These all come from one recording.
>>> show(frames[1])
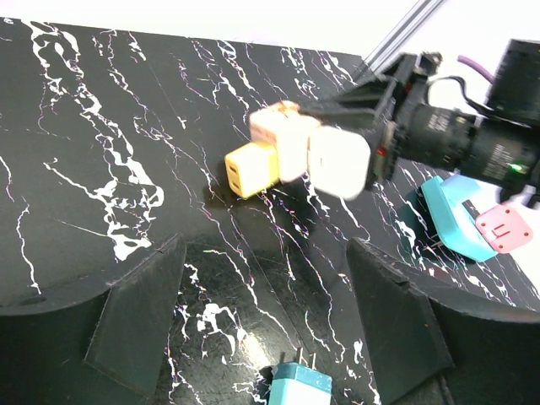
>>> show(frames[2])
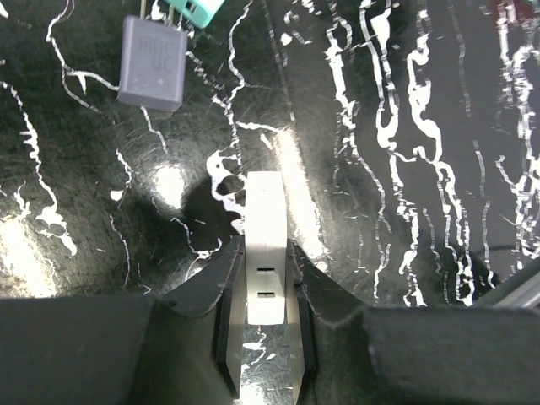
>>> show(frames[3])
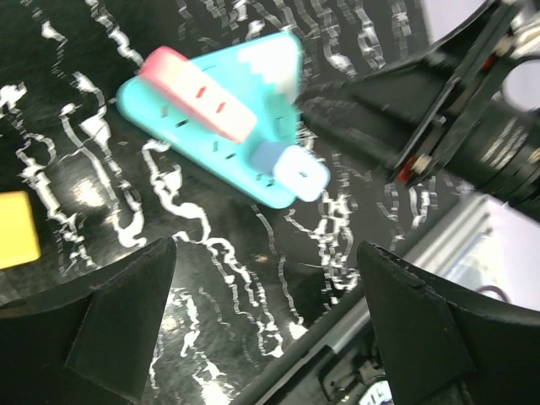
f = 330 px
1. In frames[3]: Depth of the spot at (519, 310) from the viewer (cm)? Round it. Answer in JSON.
{"result_cm": 7}
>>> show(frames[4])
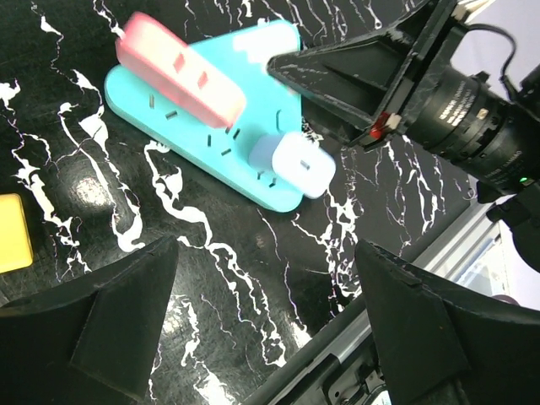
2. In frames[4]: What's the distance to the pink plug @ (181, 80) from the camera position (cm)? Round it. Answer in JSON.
{"result_cm": 18}
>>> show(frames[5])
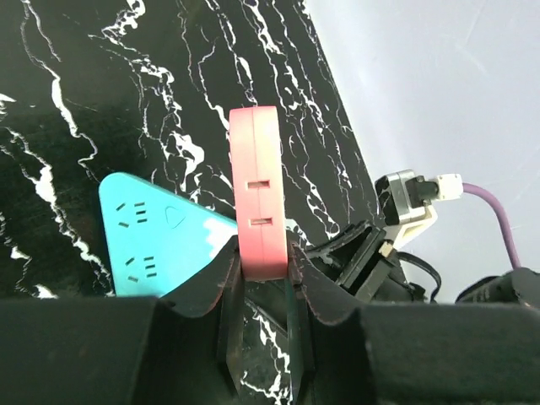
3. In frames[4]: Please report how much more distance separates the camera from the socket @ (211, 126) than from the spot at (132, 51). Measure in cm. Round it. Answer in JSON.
{"result_cm": 4}
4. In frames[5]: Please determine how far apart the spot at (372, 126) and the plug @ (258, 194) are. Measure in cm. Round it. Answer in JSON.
{"result_cm": 44}
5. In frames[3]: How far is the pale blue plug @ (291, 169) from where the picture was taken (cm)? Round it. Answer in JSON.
{"result_cm": 22}
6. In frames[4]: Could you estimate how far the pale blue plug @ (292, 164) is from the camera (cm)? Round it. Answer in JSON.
{"result_cm": 21}
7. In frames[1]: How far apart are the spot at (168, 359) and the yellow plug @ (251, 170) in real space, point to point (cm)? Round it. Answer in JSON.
{"result_cm": 17}
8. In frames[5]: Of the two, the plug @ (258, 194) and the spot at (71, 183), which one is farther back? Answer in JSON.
{"result": "spot at (71, 183)"}
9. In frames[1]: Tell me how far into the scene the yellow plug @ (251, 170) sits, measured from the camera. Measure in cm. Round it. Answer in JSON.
{"result_cm": 30}
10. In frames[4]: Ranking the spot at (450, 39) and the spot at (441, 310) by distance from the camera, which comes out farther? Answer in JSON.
{"result": "spot at (450, 39)"}
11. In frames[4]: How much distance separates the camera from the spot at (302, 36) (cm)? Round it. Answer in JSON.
{"result_cm": 30}
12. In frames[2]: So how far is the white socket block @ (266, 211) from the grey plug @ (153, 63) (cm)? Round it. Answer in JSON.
{"result_cm": 8}
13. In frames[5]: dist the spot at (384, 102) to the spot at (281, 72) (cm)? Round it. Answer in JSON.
{"result_cm": 17}
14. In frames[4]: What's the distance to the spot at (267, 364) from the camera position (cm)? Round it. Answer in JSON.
{"result_cm": 30}
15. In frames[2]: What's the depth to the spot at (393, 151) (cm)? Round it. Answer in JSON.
{"result_cm": 25}
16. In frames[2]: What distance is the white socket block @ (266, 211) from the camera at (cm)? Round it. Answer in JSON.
{"result_cm": 13}
